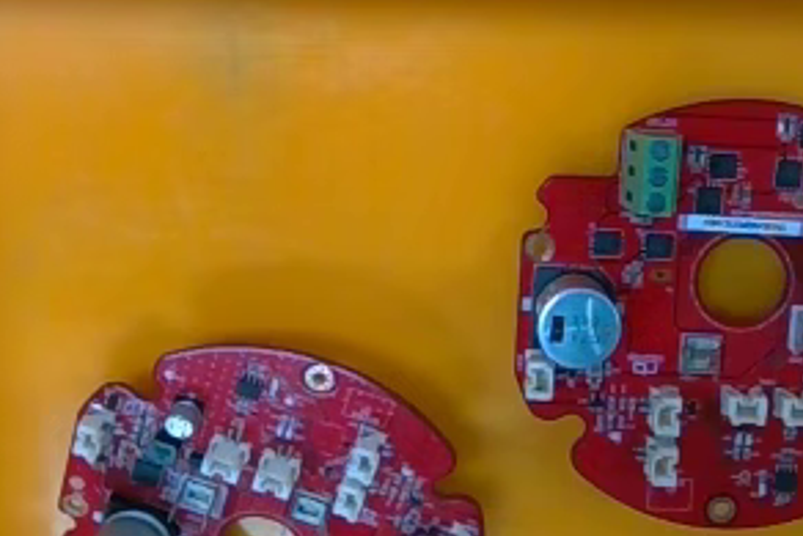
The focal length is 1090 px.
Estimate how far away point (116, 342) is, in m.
0.24
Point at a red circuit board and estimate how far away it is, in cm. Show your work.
Location: (793, 180)
Edges: (717, 529), (755, 101)
Span in pixels = sqrt((755 - 717)^2 + (529 - 101)^2) = 430 px
True span ≈ 9.2 cm
Depth = focal length * true span / span in pixels = 1090 * 9.2 / 430 = 23.3 cm
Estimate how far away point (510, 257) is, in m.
0.23
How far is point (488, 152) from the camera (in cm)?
22.3
